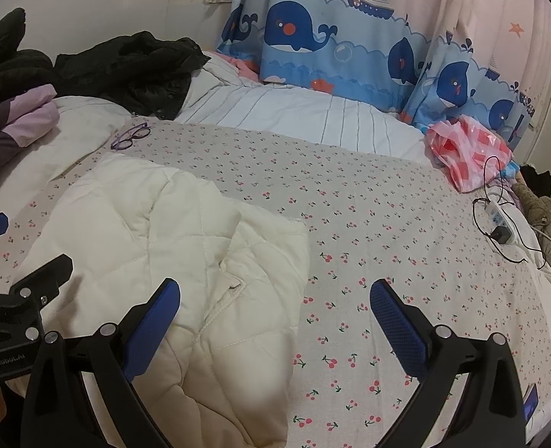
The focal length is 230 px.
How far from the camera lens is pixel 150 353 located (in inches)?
2.95

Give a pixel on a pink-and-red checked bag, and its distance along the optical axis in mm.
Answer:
(468, 150), 565 mm

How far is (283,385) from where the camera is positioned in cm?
15.0

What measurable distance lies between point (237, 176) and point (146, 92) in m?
0.448

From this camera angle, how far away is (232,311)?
0.597 ft

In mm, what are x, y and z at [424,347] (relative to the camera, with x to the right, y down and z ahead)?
(51, 42, 60)

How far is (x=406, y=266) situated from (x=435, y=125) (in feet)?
1.970

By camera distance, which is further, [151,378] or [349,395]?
[349,395]

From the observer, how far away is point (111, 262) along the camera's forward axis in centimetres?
14.7

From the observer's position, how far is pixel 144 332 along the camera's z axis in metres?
0.074

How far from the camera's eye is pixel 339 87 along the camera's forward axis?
0.846m

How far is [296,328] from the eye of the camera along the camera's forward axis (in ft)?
0.686

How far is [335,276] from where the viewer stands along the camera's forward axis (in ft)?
1.049

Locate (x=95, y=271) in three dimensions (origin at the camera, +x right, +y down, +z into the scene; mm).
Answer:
(-136, 38, 136)

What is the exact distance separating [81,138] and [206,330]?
0.535m

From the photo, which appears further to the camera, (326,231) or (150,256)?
(326,231)

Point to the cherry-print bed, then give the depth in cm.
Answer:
[388,234], 39.3 cm

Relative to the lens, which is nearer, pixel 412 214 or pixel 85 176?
pixel 85 176

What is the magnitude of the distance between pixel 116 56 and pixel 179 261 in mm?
717
